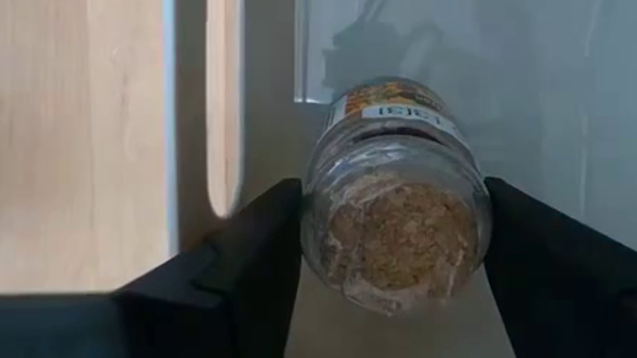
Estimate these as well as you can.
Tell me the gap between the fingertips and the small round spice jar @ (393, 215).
24 mm
